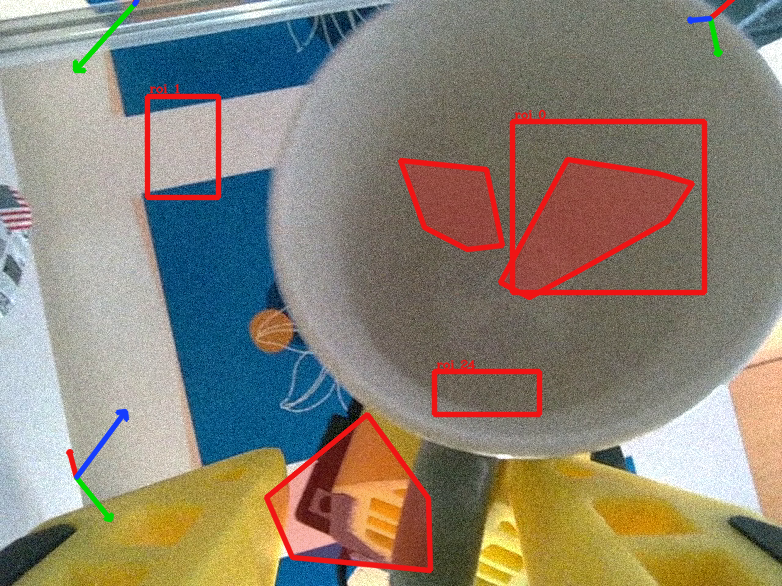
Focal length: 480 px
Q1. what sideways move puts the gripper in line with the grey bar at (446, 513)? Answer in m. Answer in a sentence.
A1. It's 0.008 metres to the right.

